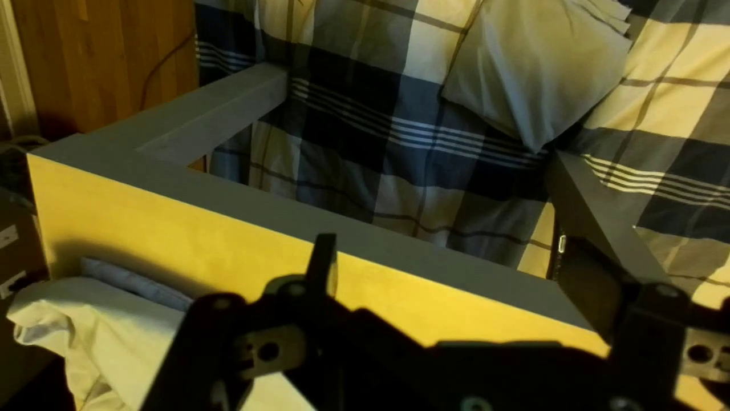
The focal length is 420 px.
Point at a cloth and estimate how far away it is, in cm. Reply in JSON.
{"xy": [540, 55], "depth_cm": 57.6}
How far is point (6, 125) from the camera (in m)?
1.577
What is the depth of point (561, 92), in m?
0.598
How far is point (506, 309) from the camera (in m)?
0.300
